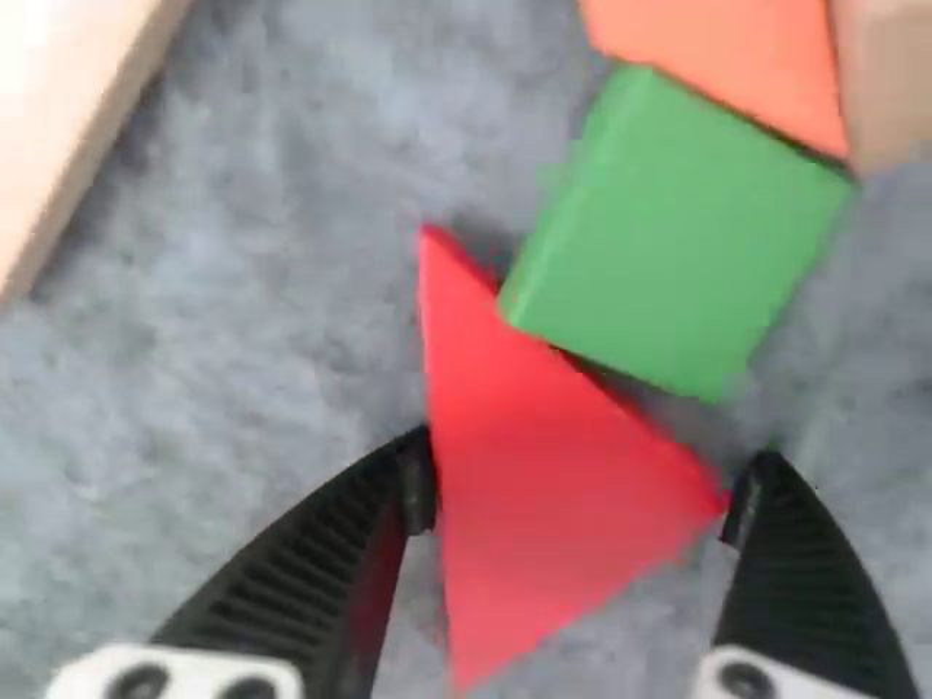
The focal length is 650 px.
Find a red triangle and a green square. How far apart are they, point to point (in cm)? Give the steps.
Red triangle: at (568, 498), depth ≈ 11.0 cm
Green square: at (680, 233), depth ≈ 8.9 cm
Gap in the image plane ≈ 4.3 cm
Depth gap = 11.0 − 8.9 = 2.1 cm
Total distance = √(gap in the image plane² + depth gap²) = √(4.3² + 2.1²) = 4.8 cm
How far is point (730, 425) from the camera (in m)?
0.109
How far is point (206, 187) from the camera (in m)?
0.097
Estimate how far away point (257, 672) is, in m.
0.072
